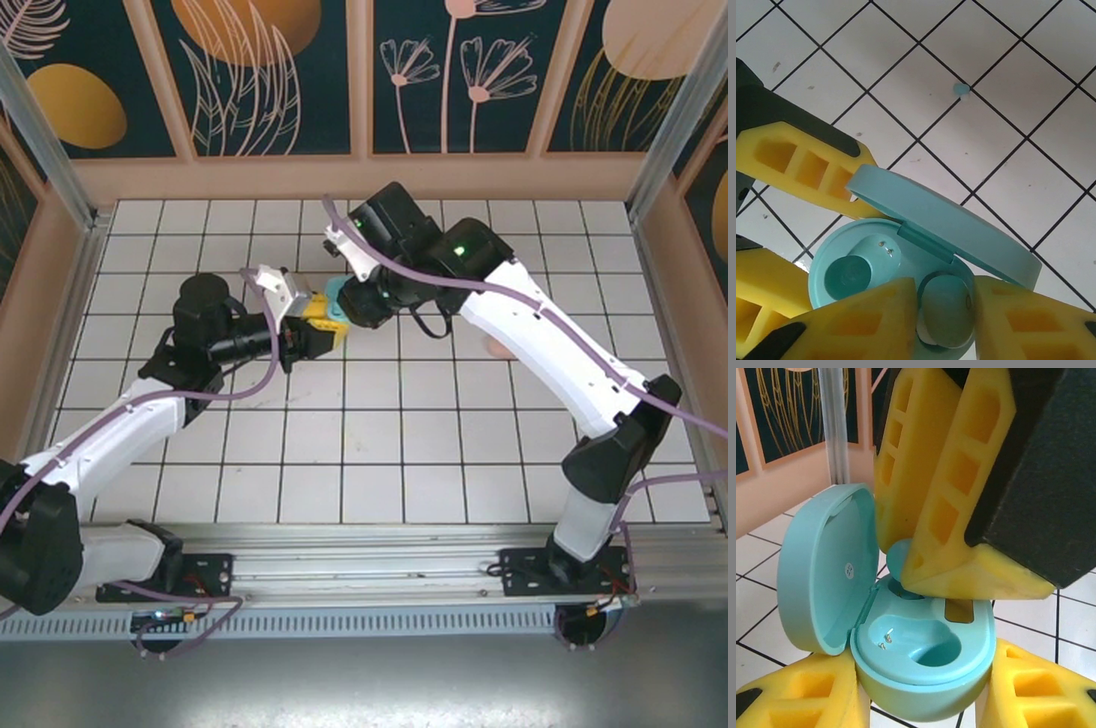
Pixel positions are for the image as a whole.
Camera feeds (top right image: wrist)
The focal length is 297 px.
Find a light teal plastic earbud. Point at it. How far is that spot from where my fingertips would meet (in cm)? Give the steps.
Where the fingertips would meet: pixel (942, 292), depth ≈ 9.3 cm
Light teal plastic earbud: pixel (945, 318), depth ≈ 8.4 cm
Ahead = object depth - fingertip depth = 8.4 - 9.3 = -0.9 cm
Right of the fingertips ≈ 0.1 cm
Down from the fingertips ≈ 0.4 cm
Straight-line distance = √(ahead² + right² + down²) = √((-0.9)² + 0.1² + 0.4²) = 1.0 cm
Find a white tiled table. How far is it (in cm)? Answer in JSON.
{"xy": [1056, 112], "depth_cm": 38.5}
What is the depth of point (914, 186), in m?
0.07
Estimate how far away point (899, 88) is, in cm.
40.2
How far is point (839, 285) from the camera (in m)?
0.10
